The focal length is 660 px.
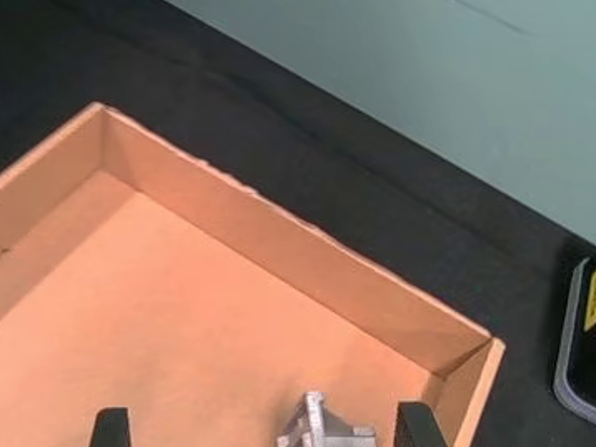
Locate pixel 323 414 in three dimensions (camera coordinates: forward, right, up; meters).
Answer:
(0.247, 0.009, -0.071)

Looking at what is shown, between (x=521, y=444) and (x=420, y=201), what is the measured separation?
13.1 centimetres

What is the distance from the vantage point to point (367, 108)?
0.73 m

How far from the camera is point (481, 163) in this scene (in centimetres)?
71.1

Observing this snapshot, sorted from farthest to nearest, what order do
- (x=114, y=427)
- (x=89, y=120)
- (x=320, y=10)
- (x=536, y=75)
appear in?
1. (x=320, y=10)
2. (x=536, y=75)
3. (x=89, y=120)
4. (x=114, y=427)

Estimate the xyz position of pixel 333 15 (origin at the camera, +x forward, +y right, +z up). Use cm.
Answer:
(68.0, 3.6, 21.5)

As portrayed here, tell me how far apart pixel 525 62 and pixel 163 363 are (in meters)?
0.48

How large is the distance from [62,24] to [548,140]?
47.2 cm

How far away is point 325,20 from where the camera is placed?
68.7cm

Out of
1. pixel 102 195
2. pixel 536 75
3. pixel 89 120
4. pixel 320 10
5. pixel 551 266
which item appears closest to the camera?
pixel 89 120

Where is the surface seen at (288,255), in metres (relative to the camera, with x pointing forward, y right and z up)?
(0.292, -0.005, -0.014)

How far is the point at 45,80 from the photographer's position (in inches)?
13.43

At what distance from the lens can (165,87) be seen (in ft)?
1.19

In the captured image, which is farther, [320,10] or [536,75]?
[320,10]

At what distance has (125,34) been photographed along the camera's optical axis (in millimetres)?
382

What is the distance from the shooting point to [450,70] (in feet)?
2.15

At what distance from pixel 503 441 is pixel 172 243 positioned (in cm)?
16.5

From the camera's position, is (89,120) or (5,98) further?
(5,98)

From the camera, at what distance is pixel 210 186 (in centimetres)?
28.7

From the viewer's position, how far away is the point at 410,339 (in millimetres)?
291

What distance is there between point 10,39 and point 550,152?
0.51 meters

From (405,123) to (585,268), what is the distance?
398 millimetres

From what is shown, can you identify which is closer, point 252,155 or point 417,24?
point 252,155
